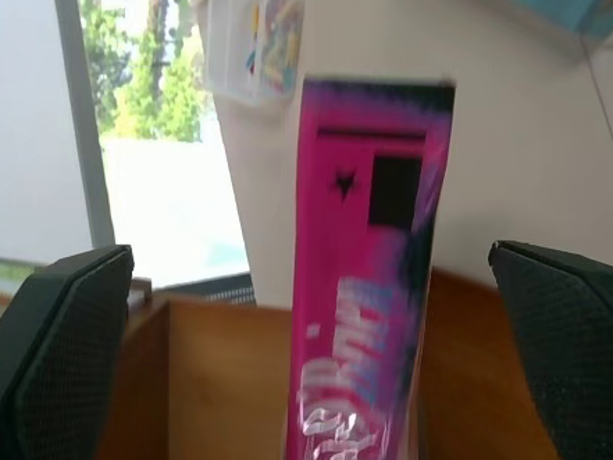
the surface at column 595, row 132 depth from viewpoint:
10.6 in
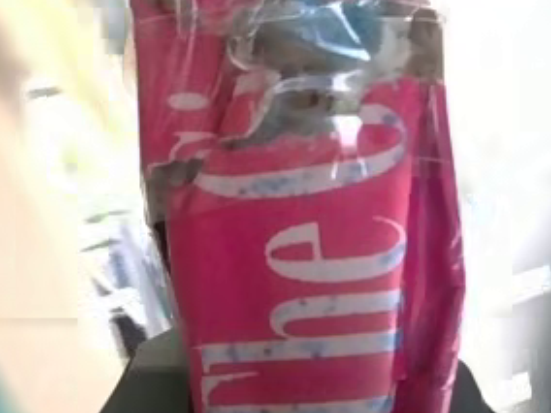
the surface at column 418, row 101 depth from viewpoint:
2.5 in
